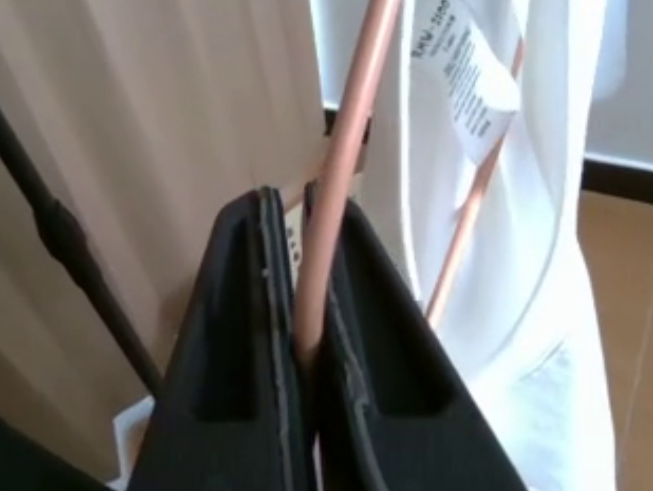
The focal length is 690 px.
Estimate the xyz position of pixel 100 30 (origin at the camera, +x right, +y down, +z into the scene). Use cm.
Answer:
(-29.0, -27.6, 84.1)

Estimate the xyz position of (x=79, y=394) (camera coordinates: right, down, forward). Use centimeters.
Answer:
(-40.2, 24.2, 106.9)

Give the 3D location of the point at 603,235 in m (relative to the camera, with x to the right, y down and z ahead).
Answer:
(0.566, -0.021, 1.493)

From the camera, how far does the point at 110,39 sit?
2.826ft

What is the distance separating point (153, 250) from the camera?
111.1 centimetres

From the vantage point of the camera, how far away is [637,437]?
47.66 inches

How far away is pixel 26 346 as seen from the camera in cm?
91.9

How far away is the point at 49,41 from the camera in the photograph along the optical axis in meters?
0.77

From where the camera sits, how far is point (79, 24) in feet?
2.64

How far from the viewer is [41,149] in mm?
813

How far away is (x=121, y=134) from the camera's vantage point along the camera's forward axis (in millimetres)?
946

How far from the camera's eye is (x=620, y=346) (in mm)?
1325
